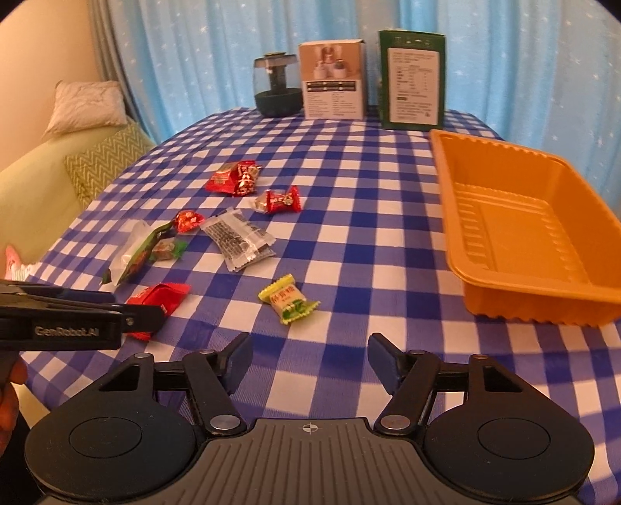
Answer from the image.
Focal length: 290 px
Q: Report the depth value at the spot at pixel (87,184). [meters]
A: about 0.953 m
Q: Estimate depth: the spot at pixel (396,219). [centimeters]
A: about 29.1 cm
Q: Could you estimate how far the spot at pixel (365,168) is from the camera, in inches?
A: about 15.1 in
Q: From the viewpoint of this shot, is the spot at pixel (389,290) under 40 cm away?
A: yes
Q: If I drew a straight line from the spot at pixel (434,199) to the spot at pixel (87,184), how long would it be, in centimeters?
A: about 130.9 cm
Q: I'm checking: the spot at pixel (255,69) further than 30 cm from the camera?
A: yes
